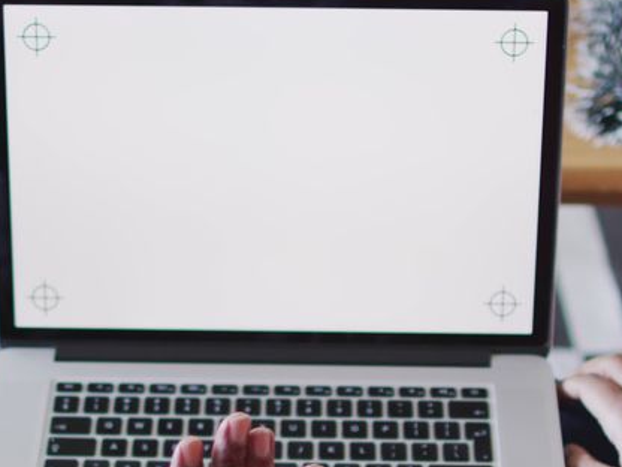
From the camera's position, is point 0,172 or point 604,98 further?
point 604,98

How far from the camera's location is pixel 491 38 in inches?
40.6

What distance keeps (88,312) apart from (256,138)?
17cm

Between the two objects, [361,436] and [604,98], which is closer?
[361,436]

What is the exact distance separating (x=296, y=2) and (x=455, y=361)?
0.28 metres

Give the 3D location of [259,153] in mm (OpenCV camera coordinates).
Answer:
(-36, -56, 1057)

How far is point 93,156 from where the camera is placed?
1.05 meters

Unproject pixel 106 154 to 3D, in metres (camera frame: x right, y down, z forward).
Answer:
(-0.14, -0.05, 1.05)

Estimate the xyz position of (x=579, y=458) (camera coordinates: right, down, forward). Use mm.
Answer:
(185, 155, 1032)

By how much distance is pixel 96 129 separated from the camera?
1.04 meters

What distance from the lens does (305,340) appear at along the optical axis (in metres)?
1.09

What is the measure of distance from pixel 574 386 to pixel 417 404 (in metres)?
0.12

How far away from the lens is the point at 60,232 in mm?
1058

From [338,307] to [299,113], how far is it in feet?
0.47

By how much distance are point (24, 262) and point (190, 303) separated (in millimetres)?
121

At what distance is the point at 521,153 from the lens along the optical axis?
3.43ft

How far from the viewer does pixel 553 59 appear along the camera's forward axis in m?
1.03

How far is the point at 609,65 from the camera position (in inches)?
50.4

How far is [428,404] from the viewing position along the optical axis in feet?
3.47

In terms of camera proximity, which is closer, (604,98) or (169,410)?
(169,410)

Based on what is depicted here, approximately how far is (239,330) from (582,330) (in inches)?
41.8
